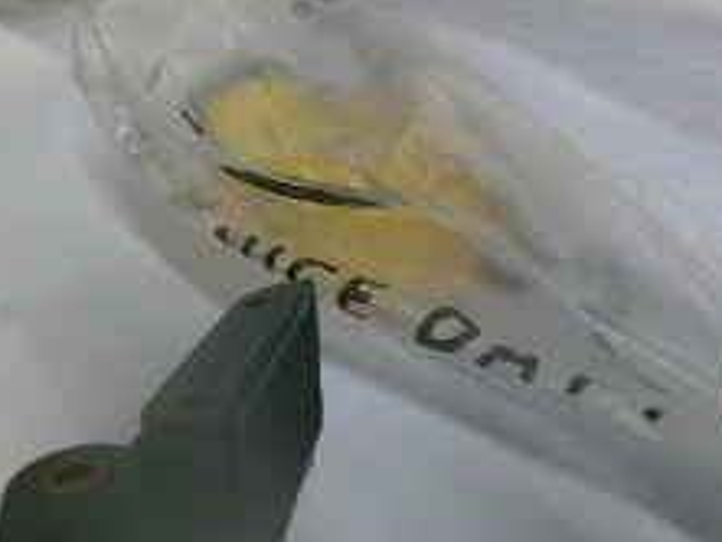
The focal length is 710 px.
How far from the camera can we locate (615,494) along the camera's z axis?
0.459ft

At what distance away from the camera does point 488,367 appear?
6.39 inches

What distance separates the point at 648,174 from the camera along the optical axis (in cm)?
19.8

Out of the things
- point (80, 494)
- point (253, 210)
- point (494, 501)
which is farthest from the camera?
point (253, 210)

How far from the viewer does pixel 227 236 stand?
209 millimetres

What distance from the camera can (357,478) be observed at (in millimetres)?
153

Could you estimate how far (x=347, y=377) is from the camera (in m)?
0.172

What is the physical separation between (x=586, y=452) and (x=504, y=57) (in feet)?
0.528

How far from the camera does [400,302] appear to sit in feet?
0.585

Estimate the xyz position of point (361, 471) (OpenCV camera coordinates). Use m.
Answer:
(0.000, 0.044, 0.154)

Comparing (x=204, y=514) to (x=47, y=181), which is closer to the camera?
(x=204, y=514)

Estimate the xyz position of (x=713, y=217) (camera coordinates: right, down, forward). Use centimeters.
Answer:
(9.6, -1.5, 18.3)

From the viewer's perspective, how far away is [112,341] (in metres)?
0.193

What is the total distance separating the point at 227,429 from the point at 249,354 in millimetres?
13

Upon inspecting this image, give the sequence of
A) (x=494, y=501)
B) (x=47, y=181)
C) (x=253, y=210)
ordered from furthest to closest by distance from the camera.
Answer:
1. (x=47, y=181)
2. (x=253, y=210)
3. (x=494, y=501)

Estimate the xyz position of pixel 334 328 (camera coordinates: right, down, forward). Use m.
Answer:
(-0.006, 0.015, 0.184)

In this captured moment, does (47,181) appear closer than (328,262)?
No

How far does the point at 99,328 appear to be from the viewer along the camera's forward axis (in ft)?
0.647

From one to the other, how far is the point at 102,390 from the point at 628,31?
0.699 ft

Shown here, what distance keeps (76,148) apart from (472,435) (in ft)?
0.579

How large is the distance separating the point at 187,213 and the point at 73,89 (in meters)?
0.101

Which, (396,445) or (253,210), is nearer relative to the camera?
(396,445)

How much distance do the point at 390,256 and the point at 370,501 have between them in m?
0.065
